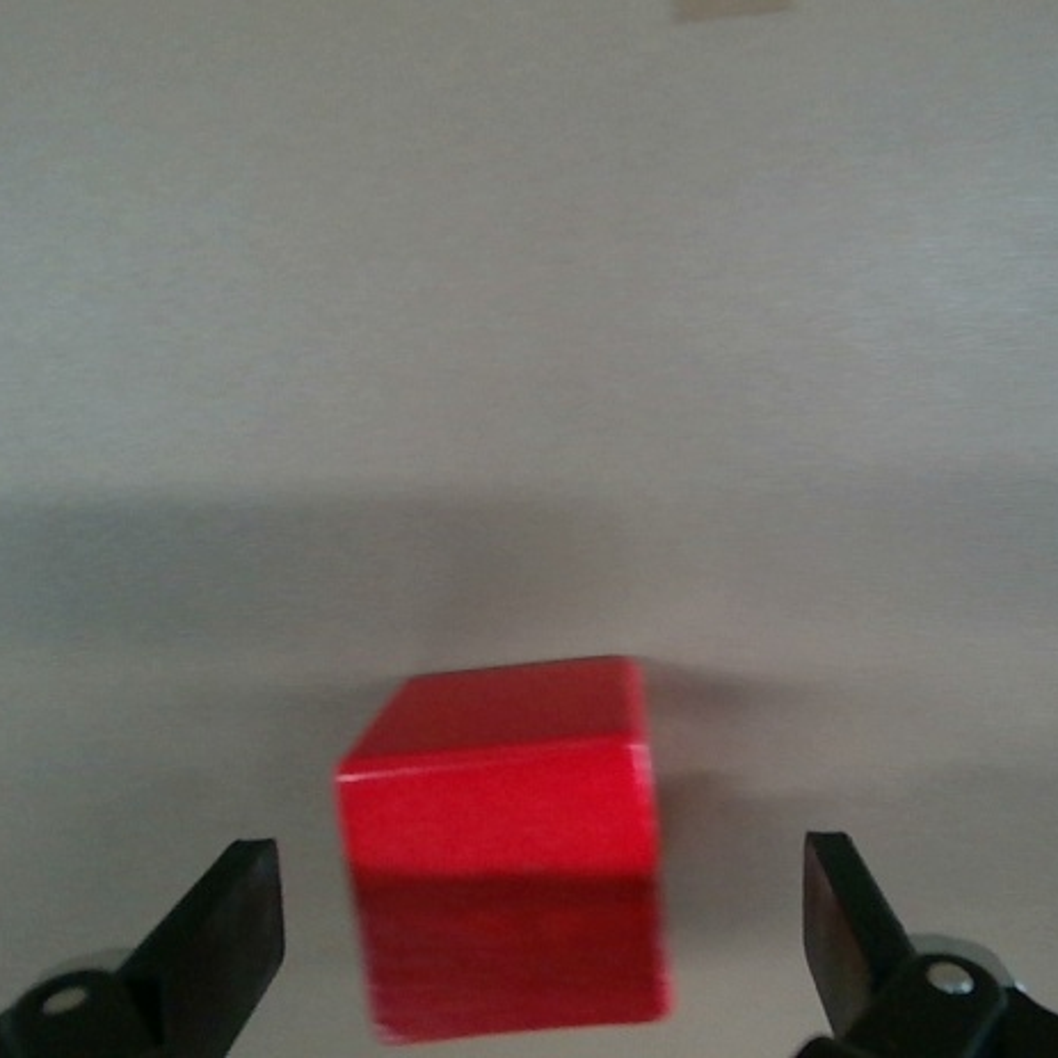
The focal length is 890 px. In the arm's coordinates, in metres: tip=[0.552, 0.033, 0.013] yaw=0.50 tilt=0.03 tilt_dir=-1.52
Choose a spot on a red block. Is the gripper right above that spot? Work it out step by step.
Red block: at (508, 844)
Where the gripper would land: (548, 854)
Error right in the picture ~ -0.004 m
Error up in the picture ~ 0.013 m
Picture right, in the arm's axes = (cos(yaw), sin(yaw)) = (cos(0.50), sin(0.50)) = (0.878, 0.479)
Picture up, in the arm's axes = (-sin(yaw), cos(yaw)) = (-0.479, 0.878)
Move = error right * picture right + error up * picture up = -0.004 * (0.878, 0.479) + 0.013 * (-0.479, 0.878) = (-0.010, 0.009) m
New position = tip + move = (0.552, 0.033) + (-0.010, 0.009) = (0.542, 0.042) m
Distance to move = sqrt((-0.010)**2 + 0.009**2) = 0.013 m
Lined up (within 0.02 m)? 0.013 < 0.02, so yes
